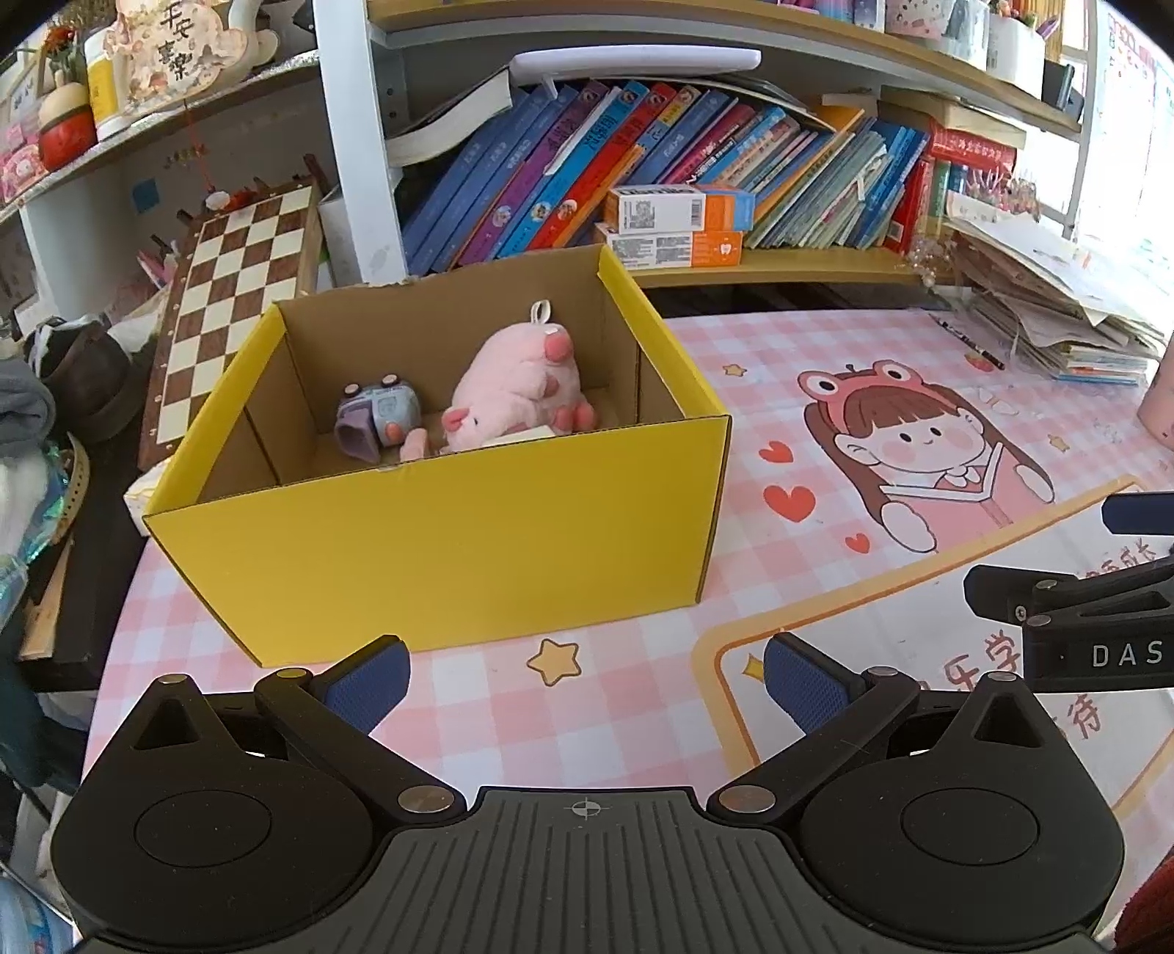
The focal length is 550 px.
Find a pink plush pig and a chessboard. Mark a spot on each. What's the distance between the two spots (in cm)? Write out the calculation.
Pink plush pig: pixel (519, 382), depth ≈ 32.0 cm
Chessboard: pixel (246, 260), depth ≈ 38.3 cm
Offset in the image plane ≈ 30.2 cm
Depth offset = 38.3 − 32.0 = 6.3 cm
Total distance = √(offset in the image plane² + depth offset²) = √(30.2² + 6.3²) = 30.9 cm
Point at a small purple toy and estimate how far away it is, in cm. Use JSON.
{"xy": [376, 415], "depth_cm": 35.2}
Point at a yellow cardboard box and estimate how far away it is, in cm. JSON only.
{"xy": [315, 551], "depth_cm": 20.0}
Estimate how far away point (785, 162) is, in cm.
50.5
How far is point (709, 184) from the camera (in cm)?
49.9
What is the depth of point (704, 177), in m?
0.500
